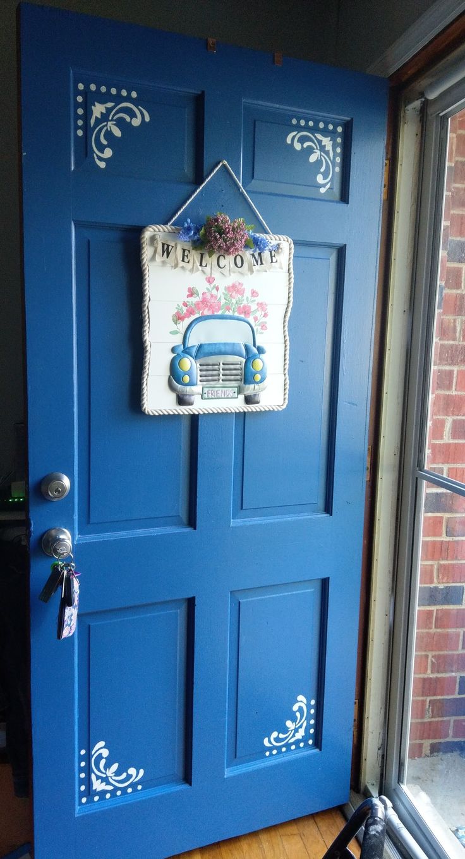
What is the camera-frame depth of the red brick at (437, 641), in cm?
169.0
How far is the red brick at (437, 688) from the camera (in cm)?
170.5
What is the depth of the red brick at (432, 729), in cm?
171.6
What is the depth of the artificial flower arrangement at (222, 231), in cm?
144.5
